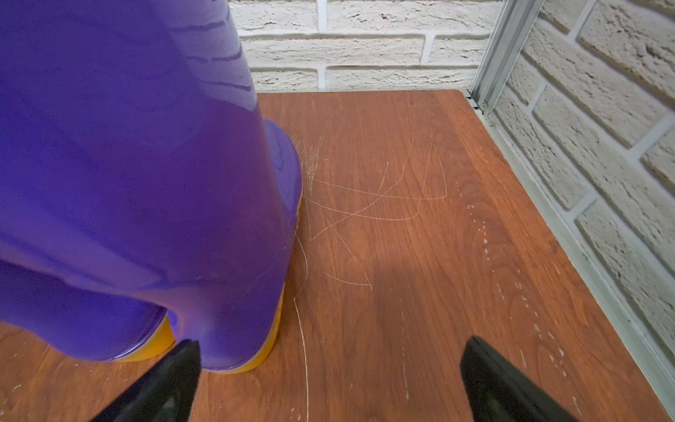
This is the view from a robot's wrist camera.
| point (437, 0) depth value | 14.5 inches |
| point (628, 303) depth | 10.4 inches |
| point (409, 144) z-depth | 13.4 inches |
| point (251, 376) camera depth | 7.4 inches |
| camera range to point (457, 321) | 8.4 inches |
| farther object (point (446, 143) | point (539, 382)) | point (446, 143) |
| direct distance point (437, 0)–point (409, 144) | 8.0 inches |
